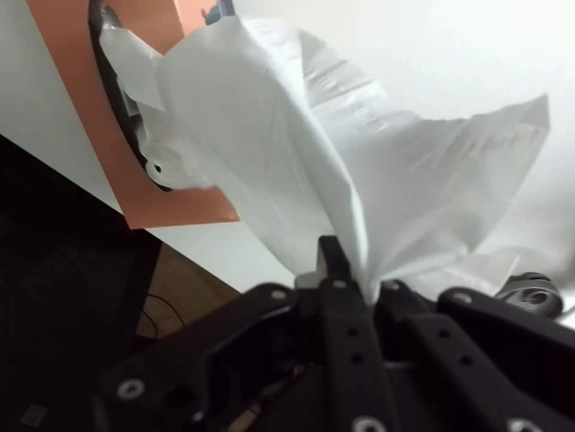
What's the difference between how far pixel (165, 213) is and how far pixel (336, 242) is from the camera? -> 23.5 cm
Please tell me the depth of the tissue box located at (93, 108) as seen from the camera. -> 34.9 cm
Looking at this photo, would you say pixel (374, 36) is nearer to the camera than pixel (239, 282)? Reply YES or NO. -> YES
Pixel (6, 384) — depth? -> 54.5 cm
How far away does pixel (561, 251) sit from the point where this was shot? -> 48.5 cm
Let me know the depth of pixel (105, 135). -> 36.0 cm
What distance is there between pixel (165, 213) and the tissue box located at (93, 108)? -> 10.7 cm
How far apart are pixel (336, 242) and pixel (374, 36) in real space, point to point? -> 29.6 cm
